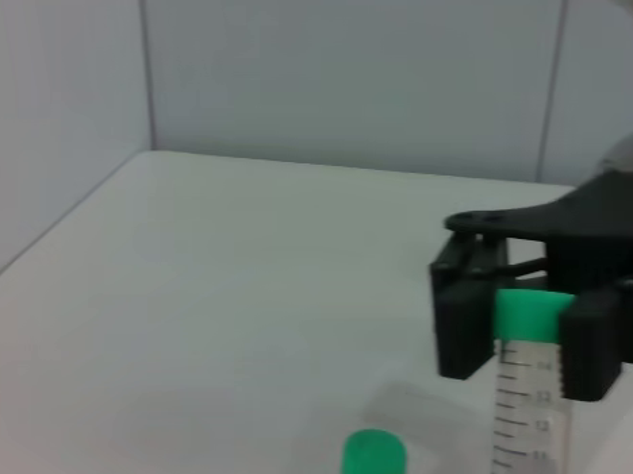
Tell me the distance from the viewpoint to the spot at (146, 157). About 79cm.
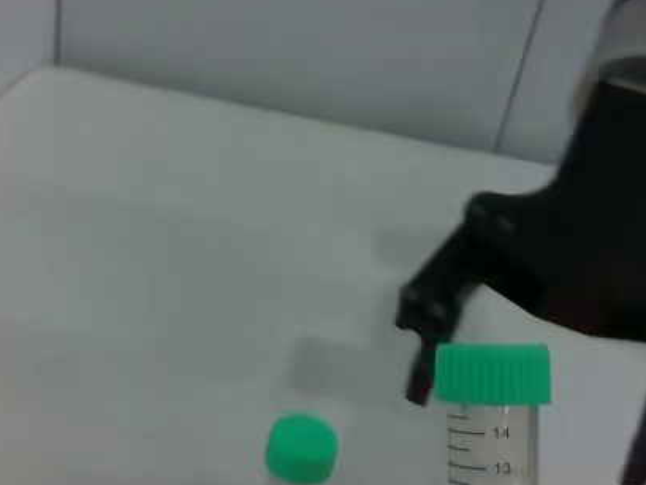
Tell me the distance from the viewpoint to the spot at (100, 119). About 73cm.
